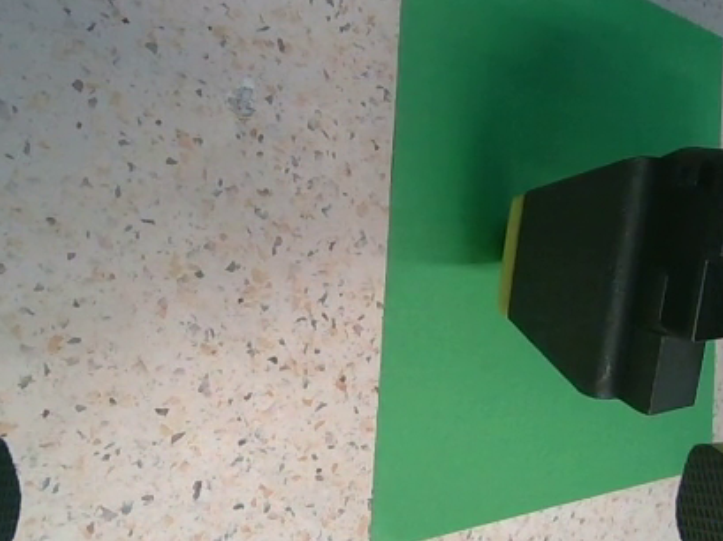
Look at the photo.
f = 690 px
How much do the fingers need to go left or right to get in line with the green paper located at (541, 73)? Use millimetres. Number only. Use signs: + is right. 68
